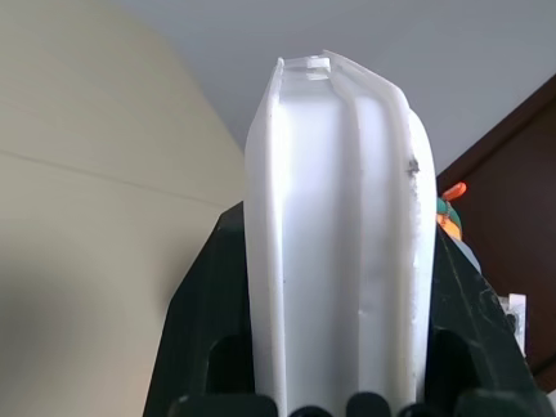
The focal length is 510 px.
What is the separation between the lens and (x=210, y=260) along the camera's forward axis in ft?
0.29

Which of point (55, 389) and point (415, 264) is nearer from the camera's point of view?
point (415, 264)

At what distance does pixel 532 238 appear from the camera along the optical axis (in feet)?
7.13

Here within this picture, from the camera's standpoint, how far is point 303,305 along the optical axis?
0.07 metres

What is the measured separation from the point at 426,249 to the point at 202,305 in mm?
35

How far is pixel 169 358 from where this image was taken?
0.07 metres

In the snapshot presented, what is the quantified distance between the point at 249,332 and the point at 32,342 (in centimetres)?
31.4

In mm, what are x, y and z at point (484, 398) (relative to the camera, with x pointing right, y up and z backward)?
(26, -24, -64)

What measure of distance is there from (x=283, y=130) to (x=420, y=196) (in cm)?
2.2

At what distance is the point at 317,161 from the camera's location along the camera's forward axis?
0.08m

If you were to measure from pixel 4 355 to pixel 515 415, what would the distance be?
330 mm

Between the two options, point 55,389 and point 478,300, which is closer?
point 478,300

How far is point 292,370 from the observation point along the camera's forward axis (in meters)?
0.08

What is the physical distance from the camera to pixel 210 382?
0.07 meters

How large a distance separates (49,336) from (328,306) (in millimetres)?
332

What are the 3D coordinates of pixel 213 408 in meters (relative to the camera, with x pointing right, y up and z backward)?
(-0.008, -0.025, -0.064)

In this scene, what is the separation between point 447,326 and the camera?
0.08 meters

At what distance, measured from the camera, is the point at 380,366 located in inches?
2.99

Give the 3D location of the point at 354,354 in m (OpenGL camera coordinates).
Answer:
(0.011, -0.022, -0.076)
